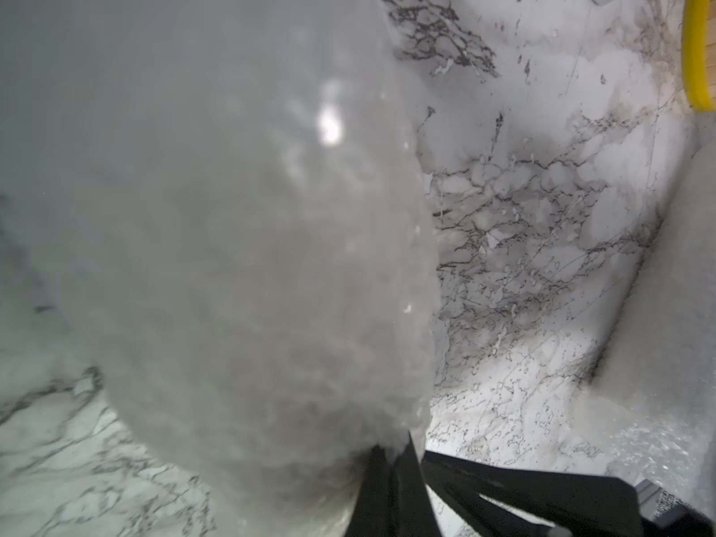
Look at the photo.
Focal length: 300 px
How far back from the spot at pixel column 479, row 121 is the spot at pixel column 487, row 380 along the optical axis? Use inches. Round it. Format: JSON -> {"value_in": 2}
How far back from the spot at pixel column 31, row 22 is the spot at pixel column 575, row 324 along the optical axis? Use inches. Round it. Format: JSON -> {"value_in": 6}
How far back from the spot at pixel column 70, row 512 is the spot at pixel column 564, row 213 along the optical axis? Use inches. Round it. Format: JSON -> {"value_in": 4}
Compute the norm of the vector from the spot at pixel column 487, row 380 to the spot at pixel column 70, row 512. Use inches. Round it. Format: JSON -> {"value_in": 8}
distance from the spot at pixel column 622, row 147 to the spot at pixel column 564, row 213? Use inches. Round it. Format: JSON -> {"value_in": 3}
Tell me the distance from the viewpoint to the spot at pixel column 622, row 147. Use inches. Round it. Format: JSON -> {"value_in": 9}
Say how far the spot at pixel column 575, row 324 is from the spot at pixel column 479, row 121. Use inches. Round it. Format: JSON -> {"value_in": 8}
